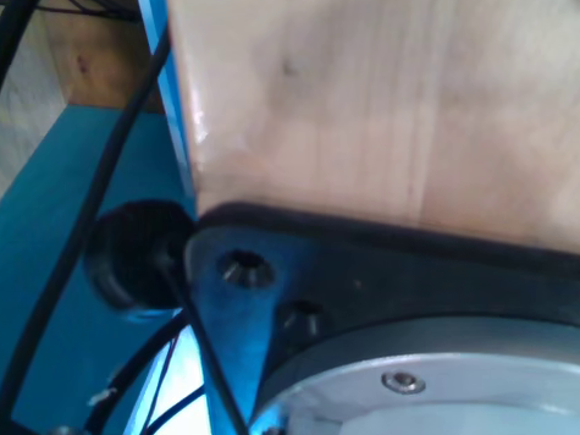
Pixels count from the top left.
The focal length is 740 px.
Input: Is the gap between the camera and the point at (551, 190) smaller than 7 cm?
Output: No.
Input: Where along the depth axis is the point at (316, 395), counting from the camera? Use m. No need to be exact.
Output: Its depth is about 0.15 m.
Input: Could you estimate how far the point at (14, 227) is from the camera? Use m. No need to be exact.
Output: Depth: 1.09 m.
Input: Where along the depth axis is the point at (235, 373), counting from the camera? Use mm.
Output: Depth: 165 mm.
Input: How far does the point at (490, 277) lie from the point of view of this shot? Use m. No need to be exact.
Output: Roughly 0.12 m from the viewpoint.
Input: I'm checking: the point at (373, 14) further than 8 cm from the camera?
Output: Yes.
